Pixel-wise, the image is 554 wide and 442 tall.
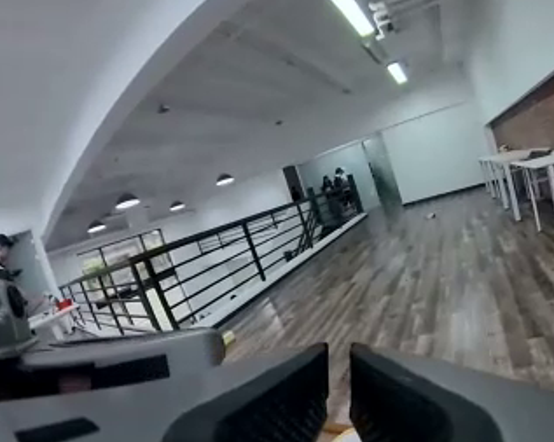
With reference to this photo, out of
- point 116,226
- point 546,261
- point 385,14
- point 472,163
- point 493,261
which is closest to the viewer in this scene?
point 546,261

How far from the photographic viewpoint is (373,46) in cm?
308.3

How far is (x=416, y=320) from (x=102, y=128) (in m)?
2.89

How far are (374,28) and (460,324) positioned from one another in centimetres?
337.0

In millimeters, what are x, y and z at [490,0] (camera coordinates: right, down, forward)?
(2112, -2416, 1722)

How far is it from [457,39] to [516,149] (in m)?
2.19

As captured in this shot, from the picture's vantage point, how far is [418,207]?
15.611 feet

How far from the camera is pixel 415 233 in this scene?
11.595 ft

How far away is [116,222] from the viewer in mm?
5807

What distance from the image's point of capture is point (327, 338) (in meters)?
1.78

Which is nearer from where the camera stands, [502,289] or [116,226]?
[502,289]

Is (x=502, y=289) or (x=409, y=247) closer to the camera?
(x=502, y=289)

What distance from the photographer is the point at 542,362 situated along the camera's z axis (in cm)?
69.4

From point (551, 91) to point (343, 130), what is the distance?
389.4 cm

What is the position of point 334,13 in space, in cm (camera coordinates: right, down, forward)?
(59.3, -259.9, 274.0)

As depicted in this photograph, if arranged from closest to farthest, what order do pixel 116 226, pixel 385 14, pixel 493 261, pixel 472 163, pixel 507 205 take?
pixel 493 261 → pixel 385 14 → pixel 507 205 → pixel 472 163 → pixel 116 226

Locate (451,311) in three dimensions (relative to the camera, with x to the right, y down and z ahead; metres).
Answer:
(1.101, 0.605, 1.413)

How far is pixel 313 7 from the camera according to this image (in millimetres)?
2631

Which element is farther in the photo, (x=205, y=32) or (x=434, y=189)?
(x=434, y=189)

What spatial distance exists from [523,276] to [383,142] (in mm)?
3967

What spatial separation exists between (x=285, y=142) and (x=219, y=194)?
175.6 cm

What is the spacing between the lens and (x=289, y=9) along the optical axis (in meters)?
2.64

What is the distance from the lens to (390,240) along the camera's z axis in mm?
3684
